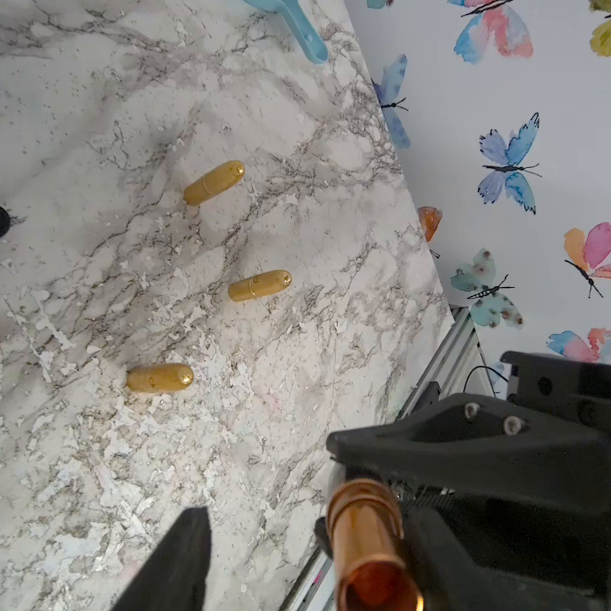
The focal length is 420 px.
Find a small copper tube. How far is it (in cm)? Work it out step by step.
Pixel: (380, 598)
Opposite edges: (336, 571), (402, 554)
Span in pixels = √((402 - 336)² + (571 - 554)²) = 68 px
Real span ≈ 1.5 cm
Depth = focal length × real span / span in pixels = 420 × 1.5 / 68 = 9.3 cm
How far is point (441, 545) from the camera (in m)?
0.08
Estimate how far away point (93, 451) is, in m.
0.29
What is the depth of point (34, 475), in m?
0.26
